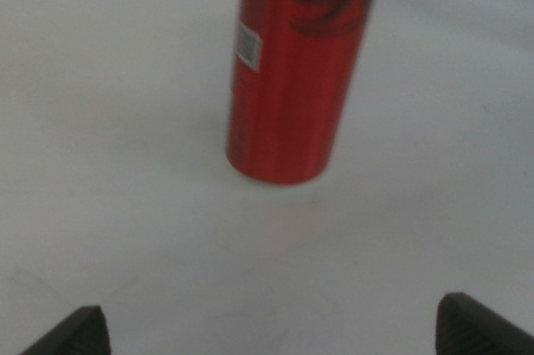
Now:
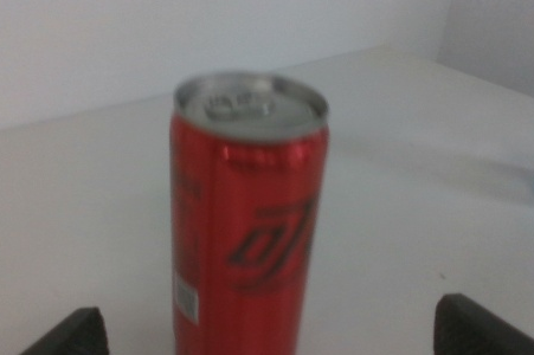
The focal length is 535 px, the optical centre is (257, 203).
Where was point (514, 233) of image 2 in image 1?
out of view
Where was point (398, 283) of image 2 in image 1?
[441, 110]
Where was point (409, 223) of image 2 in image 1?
[459, 66]
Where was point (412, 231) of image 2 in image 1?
[462, 72]
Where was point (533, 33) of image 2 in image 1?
out of view
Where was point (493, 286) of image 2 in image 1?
out of view
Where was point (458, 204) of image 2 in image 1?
[512, 56]
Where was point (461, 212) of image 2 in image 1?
[513, 63]
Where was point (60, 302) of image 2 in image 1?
[125, 87]
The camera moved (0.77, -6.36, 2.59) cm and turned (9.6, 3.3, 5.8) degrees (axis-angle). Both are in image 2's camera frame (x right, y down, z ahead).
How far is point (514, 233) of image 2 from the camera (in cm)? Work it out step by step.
Match in image 1: out of view, so can't triangulate
Estimated depth ≈ 40.7 cm
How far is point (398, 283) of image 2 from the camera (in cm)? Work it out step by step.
Match in image 1: (441, 110)
Lens distortion: small
With the camera's turn undone = (441, 110) rotated by (-9.6, -3.3, -5.8) degrees = (399, 185)
Parallax in y = 185 - 283 = -98 px
Pixels from centre = 185 - 203 = -18 px
Depth = (focal length · move down - pixels from centre · move ahead) / parallax = (535 · (-6.36) - (-18) · 2.59) / (-98) = (-3402.6 - (-46.62)) / (-98) = -3355.98 / (-98) = 34.2 cm
